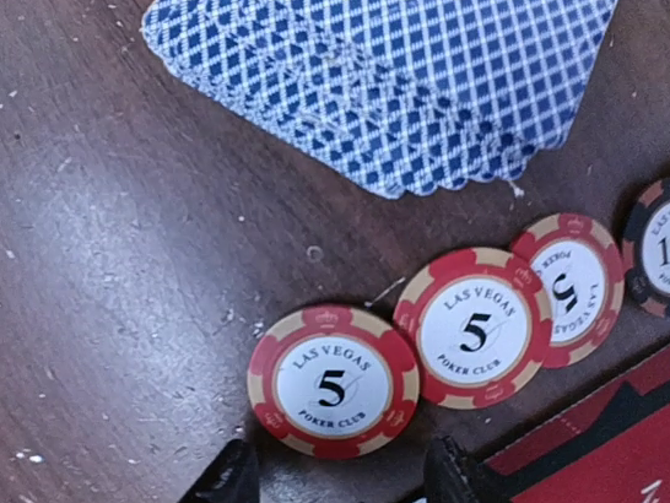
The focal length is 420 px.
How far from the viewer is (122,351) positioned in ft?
0.311

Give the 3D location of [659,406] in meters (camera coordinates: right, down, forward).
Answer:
(0.102, 0.050, 0.098)

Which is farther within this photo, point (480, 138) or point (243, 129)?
point (243, 129)

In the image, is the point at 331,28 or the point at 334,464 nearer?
the point at 331,28

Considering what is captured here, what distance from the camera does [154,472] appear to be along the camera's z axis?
0.323ft

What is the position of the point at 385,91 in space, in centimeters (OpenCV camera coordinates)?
(0.9, -2.7, 6.8)

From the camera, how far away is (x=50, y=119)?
0.292 ft

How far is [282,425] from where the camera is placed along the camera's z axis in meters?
0.094

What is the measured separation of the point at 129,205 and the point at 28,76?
2.05 inches

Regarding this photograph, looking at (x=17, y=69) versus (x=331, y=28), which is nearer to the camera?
(x=331, y=28)

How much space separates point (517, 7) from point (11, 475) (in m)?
0.191

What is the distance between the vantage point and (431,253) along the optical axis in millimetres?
94

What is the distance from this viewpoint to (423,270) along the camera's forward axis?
9.1cm

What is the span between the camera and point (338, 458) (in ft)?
0.309

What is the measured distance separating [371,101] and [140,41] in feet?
0.211

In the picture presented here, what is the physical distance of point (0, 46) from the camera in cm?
8.6

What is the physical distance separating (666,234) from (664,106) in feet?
0.131

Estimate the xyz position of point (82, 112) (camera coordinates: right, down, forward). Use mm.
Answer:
(-65, -35, 89)

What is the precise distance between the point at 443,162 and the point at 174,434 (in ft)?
0.303

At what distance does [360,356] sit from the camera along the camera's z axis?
9.2cm

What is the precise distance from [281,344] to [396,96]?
5.8 centimetres
